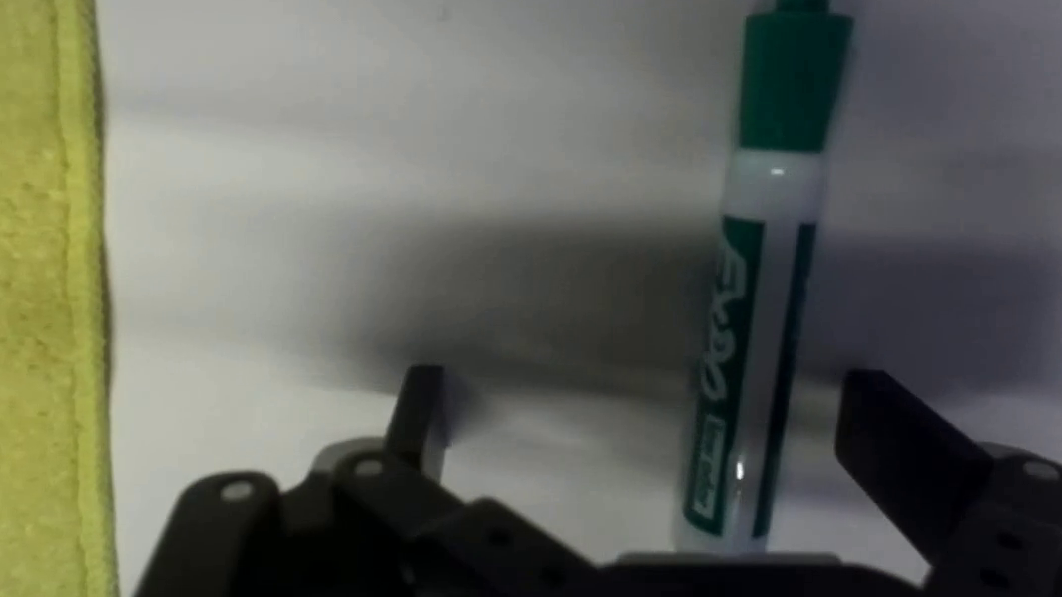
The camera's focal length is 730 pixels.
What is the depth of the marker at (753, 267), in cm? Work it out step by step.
Physical size ≈ 1.7 cm
Endpoints: (715, 262), (808, 276)
Size in the image = √((808 − 715)² + (276 − 262)²) = 94 px
Depth = focal length × physical size / size in the image = 730 × 1.7 / 94 = 13.2 cm
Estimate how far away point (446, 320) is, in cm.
15.4
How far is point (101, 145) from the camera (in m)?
0.144
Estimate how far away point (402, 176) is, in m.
0.146
